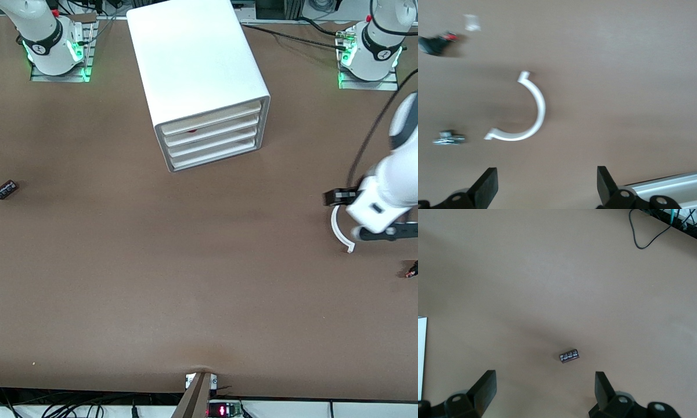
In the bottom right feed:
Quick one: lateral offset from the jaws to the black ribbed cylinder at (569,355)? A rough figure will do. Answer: Right 5 cm
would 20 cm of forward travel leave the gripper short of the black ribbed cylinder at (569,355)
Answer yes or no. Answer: Yes
